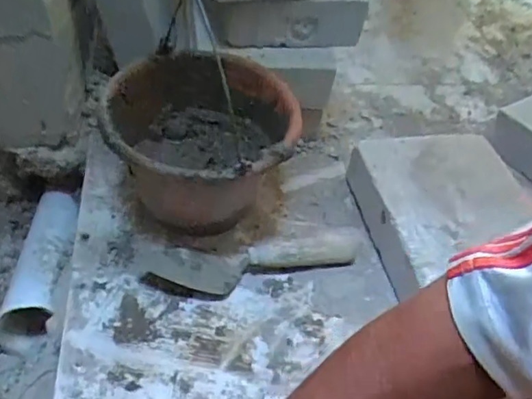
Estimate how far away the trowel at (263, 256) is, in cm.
67.0
